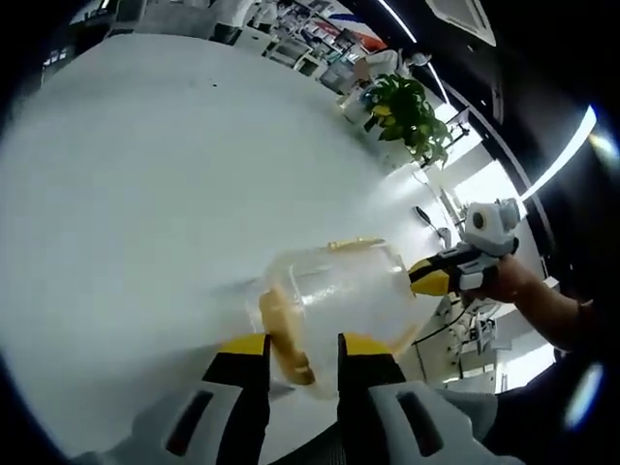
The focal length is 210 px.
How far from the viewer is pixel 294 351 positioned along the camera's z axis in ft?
0.321

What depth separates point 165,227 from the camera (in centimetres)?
15.7

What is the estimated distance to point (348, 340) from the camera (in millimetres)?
103

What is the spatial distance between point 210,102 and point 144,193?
23.5cm

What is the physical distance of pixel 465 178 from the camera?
12.050 feet

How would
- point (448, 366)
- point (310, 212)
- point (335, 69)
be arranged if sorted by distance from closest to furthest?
point (310, 212) → point (335, 69) → point (448, 366)

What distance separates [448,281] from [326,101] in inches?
32.47

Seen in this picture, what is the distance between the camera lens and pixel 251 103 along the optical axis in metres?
0.353

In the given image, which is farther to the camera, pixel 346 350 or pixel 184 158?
pixel 184 158

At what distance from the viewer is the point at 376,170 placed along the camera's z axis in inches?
23.03

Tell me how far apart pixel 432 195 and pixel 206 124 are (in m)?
1.381

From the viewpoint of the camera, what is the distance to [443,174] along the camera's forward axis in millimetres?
4006

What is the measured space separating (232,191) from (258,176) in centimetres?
5.0

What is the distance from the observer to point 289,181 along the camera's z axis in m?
0.295

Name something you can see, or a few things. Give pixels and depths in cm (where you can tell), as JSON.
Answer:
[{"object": "clear plastic container", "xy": [340, 295]}, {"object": "white table", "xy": [137, 193], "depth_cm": 14.8}, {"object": "yellow latch", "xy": [283, 334], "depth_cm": 10.2}, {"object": "potted plant", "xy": [406, 108], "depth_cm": 50.4}]

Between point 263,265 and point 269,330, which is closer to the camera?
point 269,330

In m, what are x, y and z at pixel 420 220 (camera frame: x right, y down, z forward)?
(0.407, -0.068, 0.655)

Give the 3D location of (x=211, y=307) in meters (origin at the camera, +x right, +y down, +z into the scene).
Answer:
(-0.081, 0.058, 0.154)
